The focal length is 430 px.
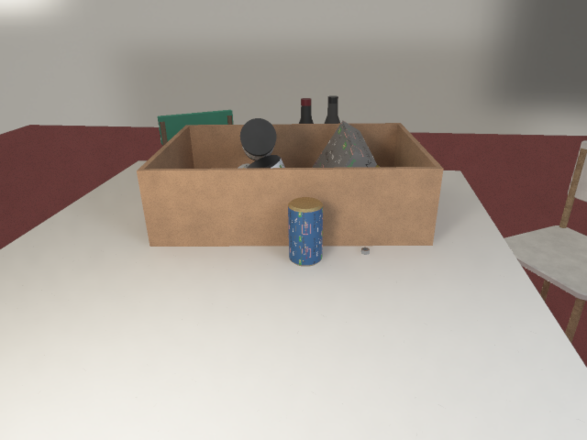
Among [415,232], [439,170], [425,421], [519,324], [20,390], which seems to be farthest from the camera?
[415,232]

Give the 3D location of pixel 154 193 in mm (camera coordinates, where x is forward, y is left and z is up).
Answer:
(864, 280, 53)

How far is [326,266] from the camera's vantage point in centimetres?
83.4

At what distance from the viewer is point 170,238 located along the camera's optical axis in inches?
35.72

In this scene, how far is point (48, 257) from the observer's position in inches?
34.70

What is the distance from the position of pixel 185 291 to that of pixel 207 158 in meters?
0.563

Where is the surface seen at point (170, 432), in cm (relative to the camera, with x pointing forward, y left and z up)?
(50.3, 14.5, -24.9)

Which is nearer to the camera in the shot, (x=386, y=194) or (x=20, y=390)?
(x=20, y=390)

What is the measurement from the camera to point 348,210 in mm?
871

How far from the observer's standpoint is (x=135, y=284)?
0.785 m

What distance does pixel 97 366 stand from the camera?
601mm

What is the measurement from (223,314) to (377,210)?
1.230 ft

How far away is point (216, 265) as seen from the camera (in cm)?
84.2

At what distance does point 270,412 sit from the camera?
1.727ft

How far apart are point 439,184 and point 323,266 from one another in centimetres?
28.0

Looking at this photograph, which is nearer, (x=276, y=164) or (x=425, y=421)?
(x=425, y=421)

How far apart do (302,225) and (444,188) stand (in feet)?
1.920
